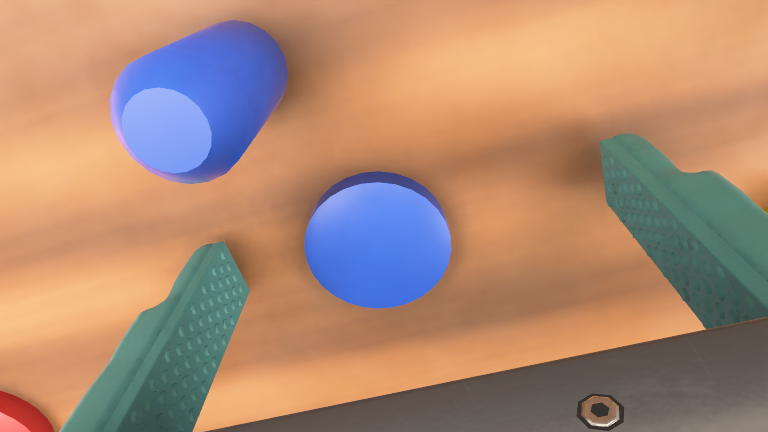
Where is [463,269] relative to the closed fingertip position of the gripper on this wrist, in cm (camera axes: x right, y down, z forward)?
(1.8, 1.6, 1.5)

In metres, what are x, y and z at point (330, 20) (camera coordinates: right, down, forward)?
(-0.014, -0.050, 0.132)

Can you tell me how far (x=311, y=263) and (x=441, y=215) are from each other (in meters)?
0.042

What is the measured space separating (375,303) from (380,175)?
42 millimetres

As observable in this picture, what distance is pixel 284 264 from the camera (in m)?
0.167

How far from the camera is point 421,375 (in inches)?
7.44

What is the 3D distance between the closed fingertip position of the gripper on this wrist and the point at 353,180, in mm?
21

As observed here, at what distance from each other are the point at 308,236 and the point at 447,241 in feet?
0.135

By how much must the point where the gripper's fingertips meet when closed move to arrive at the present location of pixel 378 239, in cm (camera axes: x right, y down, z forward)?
(-0.9, 0.5, -0.2)

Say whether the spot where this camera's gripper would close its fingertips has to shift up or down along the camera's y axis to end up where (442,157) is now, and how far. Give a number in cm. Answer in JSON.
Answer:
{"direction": "up", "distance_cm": 1.9}

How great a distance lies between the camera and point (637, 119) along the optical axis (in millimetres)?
143

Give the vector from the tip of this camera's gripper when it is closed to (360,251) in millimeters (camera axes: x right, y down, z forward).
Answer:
(-15, 9, 0)

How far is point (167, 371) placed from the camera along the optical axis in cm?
11.4

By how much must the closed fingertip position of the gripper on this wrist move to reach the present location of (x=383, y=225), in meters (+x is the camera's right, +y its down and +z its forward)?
(-0.008, 0.001, -0.004)

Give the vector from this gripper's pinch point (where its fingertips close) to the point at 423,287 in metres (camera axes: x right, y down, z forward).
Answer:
(0.005, 0.020, 0.007)

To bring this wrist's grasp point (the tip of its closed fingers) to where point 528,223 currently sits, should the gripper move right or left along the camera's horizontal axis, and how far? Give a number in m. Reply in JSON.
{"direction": "right", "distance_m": 0.037}

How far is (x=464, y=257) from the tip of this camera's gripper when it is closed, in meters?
0.025

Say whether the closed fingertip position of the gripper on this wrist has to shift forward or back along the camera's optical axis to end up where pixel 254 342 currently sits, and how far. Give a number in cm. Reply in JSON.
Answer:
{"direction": "forward", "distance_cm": 3.0}

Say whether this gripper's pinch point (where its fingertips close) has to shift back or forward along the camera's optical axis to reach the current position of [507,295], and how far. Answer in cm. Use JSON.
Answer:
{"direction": "forward", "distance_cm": 1.9}

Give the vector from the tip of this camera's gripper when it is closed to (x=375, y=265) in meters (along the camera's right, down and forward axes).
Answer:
(-0.010, 0.013, 0.002)
